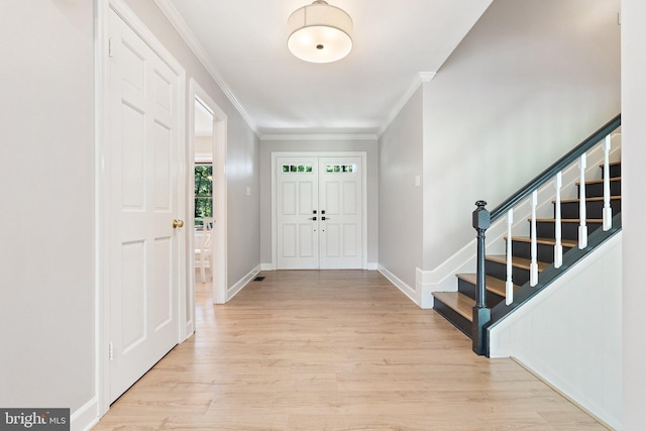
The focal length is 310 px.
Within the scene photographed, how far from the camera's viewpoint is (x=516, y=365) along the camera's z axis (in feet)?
6.46

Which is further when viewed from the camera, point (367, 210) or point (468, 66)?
point (367, 210)

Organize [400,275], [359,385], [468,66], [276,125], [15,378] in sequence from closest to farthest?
[15,378] < [359,385] < [468,66] < [400,275] < [276,125]

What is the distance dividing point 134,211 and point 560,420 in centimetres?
237

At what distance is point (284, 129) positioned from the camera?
5.23 meters

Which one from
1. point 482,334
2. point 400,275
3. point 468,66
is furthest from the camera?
point 400,275

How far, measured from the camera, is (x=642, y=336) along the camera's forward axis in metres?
0.69

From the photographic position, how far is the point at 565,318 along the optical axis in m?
2.01

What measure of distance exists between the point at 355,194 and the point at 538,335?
12.7 ft

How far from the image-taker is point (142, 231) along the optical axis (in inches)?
72.1

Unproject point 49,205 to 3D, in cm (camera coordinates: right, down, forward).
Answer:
(-103, -4, 118)

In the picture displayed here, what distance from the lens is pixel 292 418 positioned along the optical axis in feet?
4.80

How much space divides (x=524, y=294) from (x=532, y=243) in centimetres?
34

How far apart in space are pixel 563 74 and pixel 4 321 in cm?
456

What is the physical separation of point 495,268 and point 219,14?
9.97 ft

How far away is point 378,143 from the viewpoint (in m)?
5.57

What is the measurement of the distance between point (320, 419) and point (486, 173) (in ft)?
9.10

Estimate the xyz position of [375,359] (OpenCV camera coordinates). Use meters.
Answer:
(0.35, 0.95, 2.06)

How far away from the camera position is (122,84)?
1.65 meters

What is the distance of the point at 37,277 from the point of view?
1126mm

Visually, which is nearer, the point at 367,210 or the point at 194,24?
the point at 194,24

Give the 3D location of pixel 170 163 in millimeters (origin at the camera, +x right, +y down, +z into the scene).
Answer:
(-1067, -366, 2182)

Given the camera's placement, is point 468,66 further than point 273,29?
Yes
